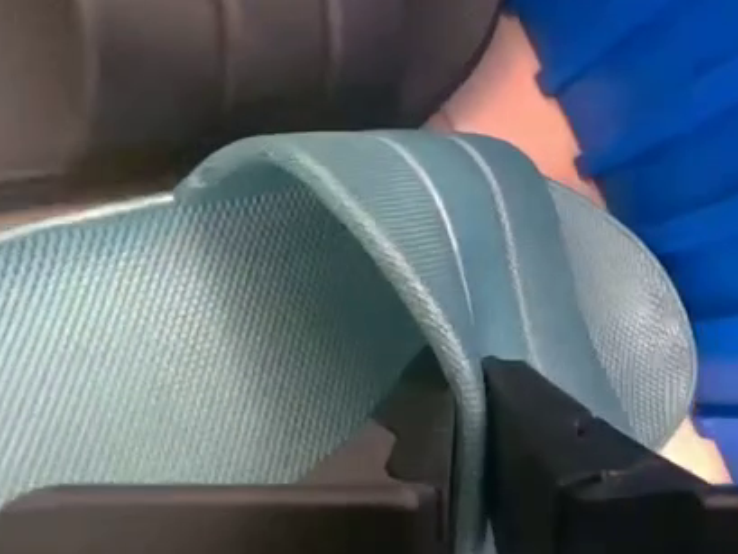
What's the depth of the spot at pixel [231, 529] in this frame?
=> Approximately 0.036 meters.
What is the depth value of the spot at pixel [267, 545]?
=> It's 0.037 meters away.
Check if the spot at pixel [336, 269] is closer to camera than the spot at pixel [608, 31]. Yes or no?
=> Yes
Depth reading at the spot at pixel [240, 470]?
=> Roughly 0.130 meters from the viewpoint.
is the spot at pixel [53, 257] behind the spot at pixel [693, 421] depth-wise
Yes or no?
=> No
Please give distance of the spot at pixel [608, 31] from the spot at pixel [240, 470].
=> Just about 0.155 meters.
